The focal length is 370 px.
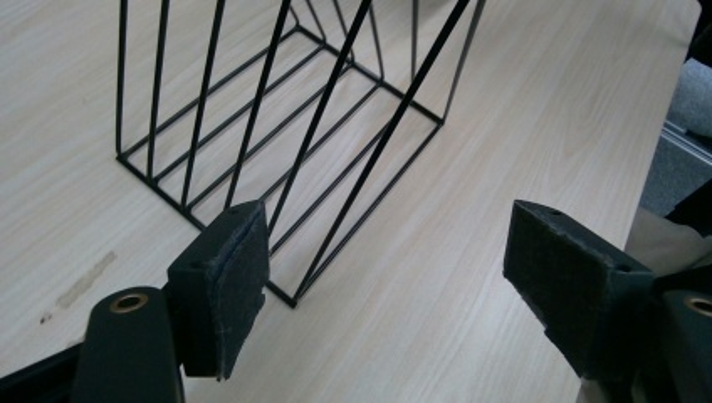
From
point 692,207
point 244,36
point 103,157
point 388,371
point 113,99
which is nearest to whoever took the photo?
point 388,371

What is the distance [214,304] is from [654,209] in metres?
1.455

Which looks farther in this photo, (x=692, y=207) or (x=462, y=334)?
(x=692, y=207)

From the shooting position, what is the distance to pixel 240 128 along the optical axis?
0.923 feet

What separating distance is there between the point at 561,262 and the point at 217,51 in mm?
318

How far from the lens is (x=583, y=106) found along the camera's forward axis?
34.5cm

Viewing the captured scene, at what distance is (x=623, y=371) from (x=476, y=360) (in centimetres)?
17.9

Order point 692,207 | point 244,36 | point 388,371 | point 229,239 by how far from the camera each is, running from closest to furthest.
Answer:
point 229,239 → point 388,371 → point 244,36 → point 692,207

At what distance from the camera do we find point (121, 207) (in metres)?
0.239

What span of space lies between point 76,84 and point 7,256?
0.137 meters

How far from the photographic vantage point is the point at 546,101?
1.115ft

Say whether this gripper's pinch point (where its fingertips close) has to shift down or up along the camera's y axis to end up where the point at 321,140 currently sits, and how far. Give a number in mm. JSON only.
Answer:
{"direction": "up", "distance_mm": 55}

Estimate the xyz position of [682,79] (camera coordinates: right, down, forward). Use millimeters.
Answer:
(1302, -488, 1445)

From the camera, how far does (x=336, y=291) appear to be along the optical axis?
0.779ft

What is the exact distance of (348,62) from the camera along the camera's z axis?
0.324m

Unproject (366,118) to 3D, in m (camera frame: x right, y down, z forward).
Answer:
(0.009, -0.069, 0.302)

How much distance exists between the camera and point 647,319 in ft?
0.213

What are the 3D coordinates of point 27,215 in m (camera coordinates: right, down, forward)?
(-0.209, 0.009, 0.230)

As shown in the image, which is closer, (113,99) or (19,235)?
(19,235)

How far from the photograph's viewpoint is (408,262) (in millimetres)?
253

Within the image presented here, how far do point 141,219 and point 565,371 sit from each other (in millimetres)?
294

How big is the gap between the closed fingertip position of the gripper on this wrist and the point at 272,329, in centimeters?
14.3

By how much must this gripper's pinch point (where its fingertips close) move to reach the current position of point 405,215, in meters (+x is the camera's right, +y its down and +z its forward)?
(0.027, 0.003, 0.155)

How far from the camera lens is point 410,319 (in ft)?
0.777

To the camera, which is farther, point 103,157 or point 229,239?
point 103,157

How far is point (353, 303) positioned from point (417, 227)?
72mm

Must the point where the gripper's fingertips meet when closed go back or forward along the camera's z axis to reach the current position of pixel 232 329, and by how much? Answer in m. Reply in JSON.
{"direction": "back", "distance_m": 0.041}
